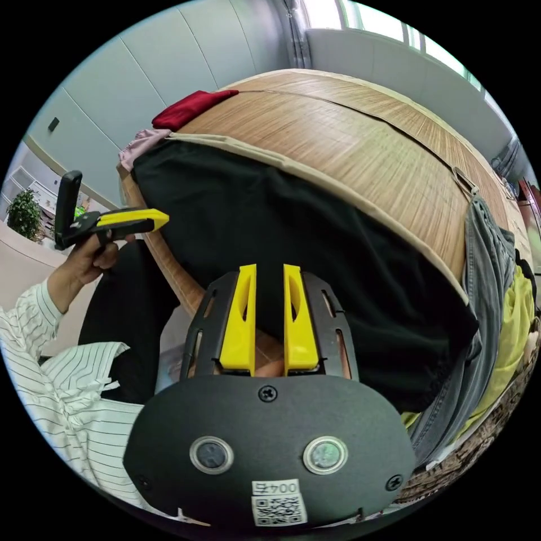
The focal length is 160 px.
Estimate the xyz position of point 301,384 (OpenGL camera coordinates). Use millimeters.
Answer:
(11, -39, -47)

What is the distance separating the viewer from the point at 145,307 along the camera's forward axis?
0.295m

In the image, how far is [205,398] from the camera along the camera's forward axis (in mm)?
42

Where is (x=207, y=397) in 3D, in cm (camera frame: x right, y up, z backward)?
(-2.2, -4.3, -4.2)

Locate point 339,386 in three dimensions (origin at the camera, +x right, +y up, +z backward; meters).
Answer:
(0.025, -0.041, -0.045)

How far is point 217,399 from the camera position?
42 millimetres

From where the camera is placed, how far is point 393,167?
0.804 feet

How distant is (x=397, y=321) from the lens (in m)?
0.166

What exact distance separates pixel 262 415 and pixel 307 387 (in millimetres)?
18

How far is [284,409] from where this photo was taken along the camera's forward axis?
40 mm

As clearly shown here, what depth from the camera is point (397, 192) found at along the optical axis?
22.9cm

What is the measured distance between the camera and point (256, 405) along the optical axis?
41 mm

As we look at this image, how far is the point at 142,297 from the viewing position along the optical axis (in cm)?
29.4
